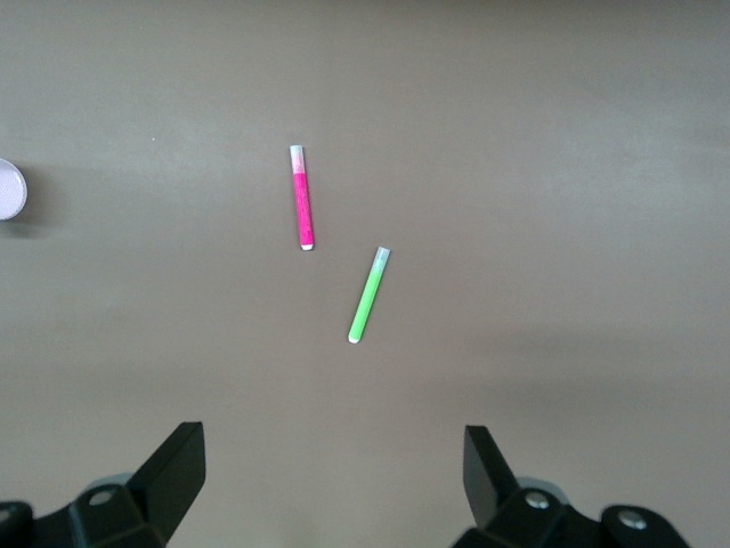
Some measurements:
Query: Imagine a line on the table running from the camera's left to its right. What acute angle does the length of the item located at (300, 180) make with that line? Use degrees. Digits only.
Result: 84
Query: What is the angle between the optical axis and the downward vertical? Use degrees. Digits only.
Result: 7
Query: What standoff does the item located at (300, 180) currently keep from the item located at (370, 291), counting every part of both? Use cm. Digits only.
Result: 8.0
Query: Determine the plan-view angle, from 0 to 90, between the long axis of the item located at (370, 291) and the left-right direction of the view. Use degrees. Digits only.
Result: 71
